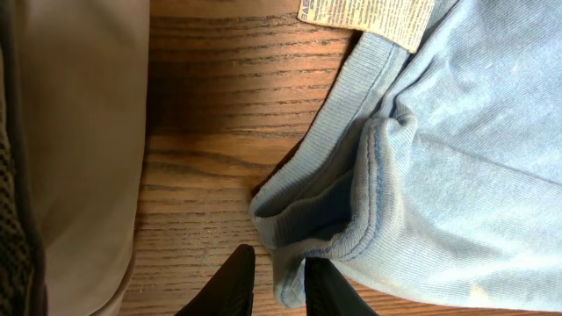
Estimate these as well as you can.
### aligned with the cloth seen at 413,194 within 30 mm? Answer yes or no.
no

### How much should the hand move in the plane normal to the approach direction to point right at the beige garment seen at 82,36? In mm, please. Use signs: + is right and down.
-52, -68

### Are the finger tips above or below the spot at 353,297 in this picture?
above

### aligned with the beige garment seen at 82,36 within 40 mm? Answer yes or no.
no

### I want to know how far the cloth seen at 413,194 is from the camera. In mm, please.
123

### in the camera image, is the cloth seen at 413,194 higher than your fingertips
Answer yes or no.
yes

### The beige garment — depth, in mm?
74

